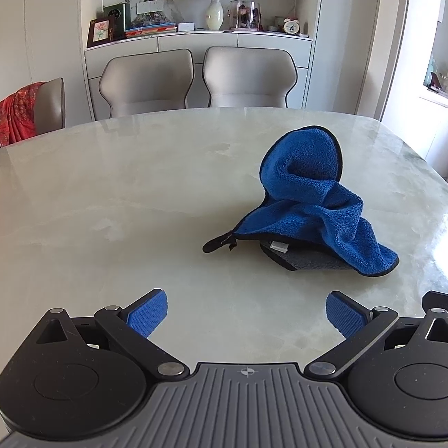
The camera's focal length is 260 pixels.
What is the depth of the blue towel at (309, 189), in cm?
35.4
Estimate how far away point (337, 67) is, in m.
1.313
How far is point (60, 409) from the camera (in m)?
0.037
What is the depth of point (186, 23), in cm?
114.9
